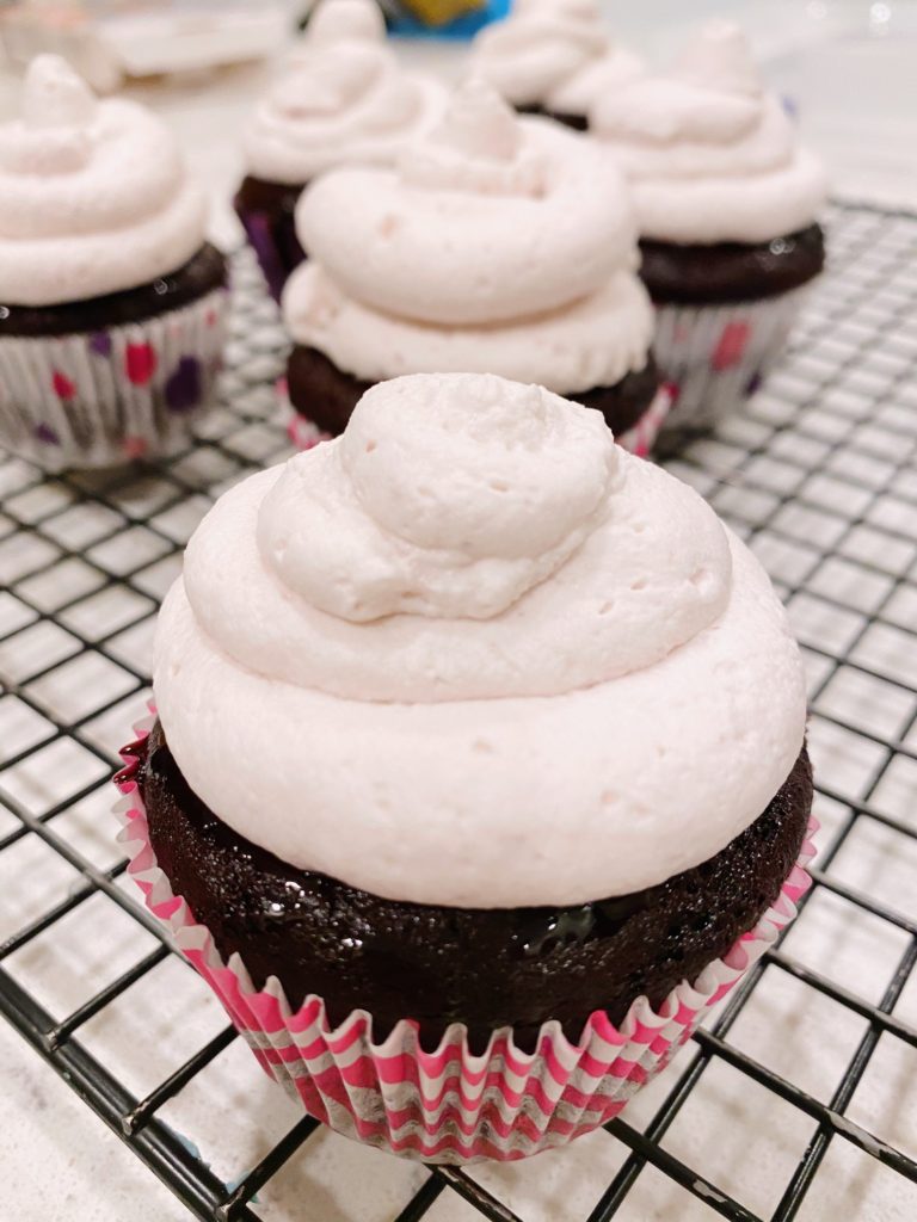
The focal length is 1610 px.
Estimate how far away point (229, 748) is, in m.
0.179
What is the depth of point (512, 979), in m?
0.177
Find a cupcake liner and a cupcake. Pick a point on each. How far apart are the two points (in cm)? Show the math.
Cupcake liner: pixel (448, 1074), depth ≈ 18.9 cm
Cupcake: pixel (468, 771), depth ≈ 17.3 cm
Gap in the image plane ≈ 3.7 cm
Depth gap = 18.9 - 17.3 = 1.6 cm
Straight-line distance = sqrt(gap in the image plane^2 + depth gap^2) = sqrt(3.7^2 + 1.6^2) = 4.0 cm
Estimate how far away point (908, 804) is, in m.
0.261
